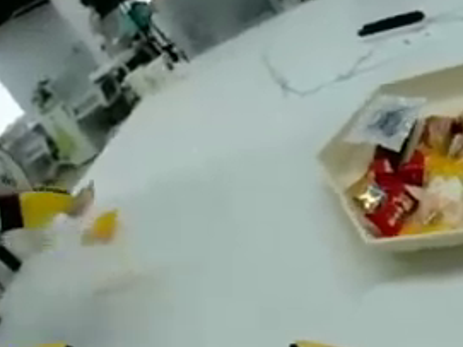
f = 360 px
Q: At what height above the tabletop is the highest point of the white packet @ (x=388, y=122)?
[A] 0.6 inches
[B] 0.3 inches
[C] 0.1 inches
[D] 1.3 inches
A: D
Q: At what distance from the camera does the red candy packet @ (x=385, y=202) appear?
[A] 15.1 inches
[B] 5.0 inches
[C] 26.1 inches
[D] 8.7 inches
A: D
